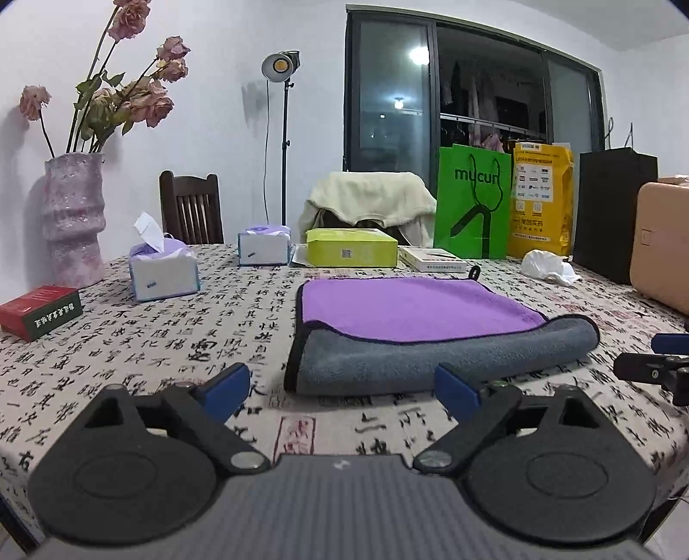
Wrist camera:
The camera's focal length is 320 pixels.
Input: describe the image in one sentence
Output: A robot gripper's view of a table with a patterned cloth, holding a folded purple and grey cloth, tissue packs, boxes, bags and a vase of flowers, with a lamp and an interior window behind.
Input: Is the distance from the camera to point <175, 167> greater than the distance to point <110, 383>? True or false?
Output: true
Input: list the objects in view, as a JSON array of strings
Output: ["vase with pink flowers", "red box", "tissue packs", "yellow-green box", "white flat box", "purple and grey cloth", "green bag", "yellow bag", "black bag", "pinkish-tan case", "crumpled white tissue", "patterned tablecloth", "wooden chair", "chair draped with a cream cover", "standing lamp", "window", "black gripper"]
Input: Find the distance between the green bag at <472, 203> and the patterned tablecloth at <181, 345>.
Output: 656 millimetres
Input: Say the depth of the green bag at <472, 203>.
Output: 682 millimetres
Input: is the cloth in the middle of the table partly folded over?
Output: Yes, its near edge is folded over, showing the grey side.
